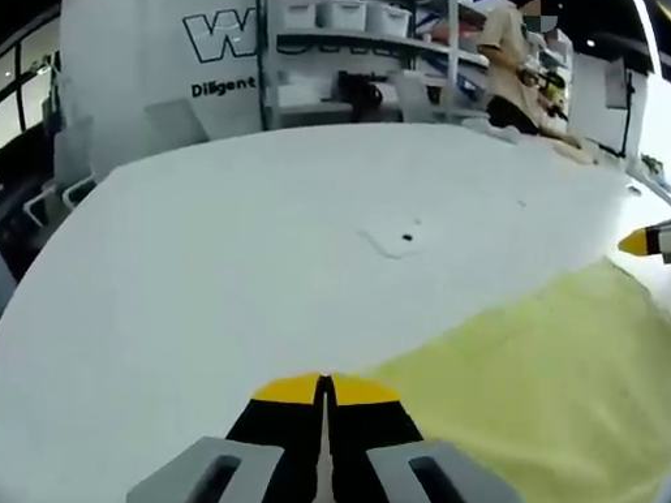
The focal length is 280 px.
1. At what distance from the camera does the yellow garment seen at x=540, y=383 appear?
~0.117 m.
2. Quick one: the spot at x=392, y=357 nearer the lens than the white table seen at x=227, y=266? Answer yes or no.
Yes.
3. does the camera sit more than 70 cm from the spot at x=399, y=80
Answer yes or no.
Yes.
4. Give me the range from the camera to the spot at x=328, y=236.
~0.257 m.
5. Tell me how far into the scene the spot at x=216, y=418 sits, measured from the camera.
~0.116 m.
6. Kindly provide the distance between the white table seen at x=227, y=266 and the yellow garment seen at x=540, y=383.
~0.247 m.
